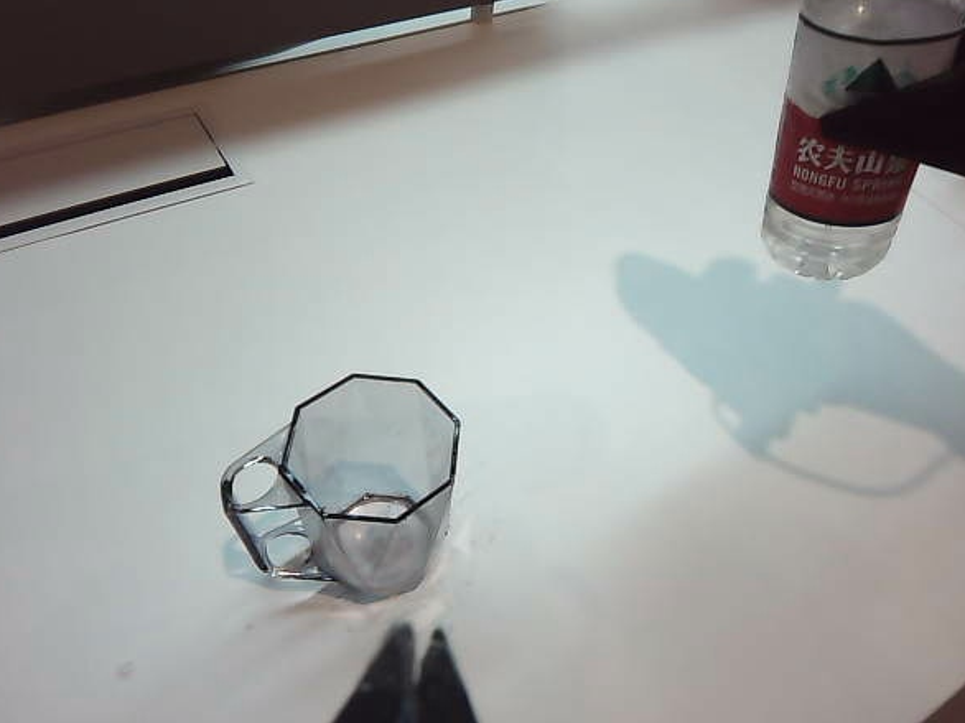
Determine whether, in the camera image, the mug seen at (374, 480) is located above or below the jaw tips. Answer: above
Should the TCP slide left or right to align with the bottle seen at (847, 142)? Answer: right
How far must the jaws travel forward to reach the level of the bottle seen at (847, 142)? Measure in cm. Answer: approximately 26.6 cm
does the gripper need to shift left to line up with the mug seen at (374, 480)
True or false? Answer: true
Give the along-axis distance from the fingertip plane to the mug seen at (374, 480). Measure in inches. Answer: approximately 10.6 in
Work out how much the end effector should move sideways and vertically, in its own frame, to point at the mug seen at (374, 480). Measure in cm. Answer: left by 6.0 cm; down by 18.5 cm
